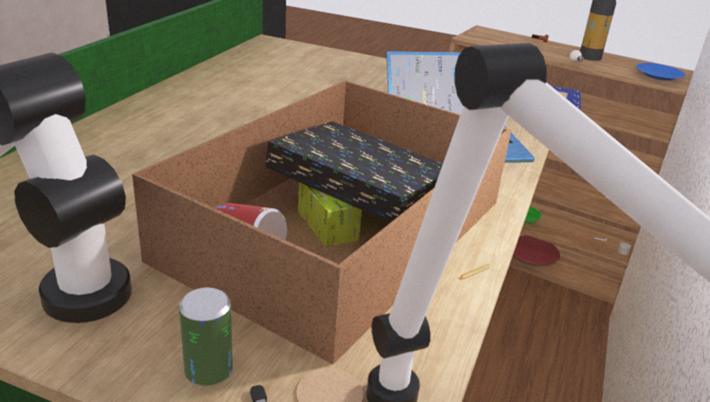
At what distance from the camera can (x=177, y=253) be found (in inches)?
41.20

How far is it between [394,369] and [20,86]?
60.4cm

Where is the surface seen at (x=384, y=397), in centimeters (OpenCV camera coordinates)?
(3.9, 25.5, 84.7)

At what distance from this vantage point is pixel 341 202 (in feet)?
3.87

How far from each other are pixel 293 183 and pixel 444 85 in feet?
1.82

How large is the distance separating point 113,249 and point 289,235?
30.9 cm

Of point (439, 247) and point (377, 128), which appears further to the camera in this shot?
point (377, 128)

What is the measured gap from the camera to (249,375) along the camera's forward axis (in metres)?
0.91

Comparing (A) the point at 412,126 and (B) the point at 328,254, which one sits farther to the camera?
(A) the point at 412,126

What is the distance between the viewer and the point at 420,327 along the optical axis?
0.81 metres

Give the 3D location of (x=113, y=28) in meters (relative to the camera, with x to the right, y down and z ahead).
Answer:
(-0.925, -0.659, 2.501)

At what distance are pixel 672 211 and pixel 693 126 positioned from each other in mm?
1260

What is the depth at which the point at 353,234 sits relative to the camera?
120.1 cm

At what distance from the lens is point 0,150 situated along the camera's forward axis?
2.940 feet

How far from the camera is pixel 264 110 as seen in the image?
1.73 m

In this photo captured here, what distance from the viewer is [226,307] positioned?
0.84 meters

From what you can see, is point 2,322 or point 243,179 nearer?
point 2,322
